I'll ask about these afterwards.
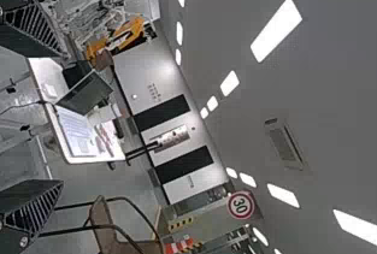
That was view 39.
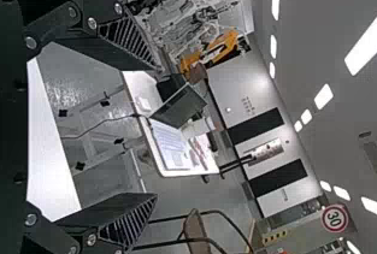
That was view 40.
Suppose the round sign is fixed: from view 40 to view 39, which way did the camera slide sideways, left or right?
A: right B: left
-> A
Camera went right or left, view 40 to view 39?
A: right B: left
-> A
